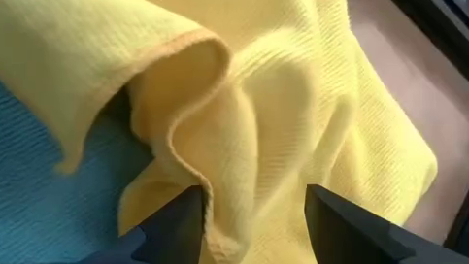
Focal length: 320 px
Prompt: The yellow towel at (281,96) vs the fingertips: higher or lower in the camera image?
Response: higher

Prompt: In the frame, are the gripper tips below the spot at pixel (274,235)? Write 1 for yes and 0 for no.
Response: 0

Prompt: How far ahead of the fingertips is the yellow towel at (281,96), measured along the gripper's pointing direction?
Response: about 2.1 cm

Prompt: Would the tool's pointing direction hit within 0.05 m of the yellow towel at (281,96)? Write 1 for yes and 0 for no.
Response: 1

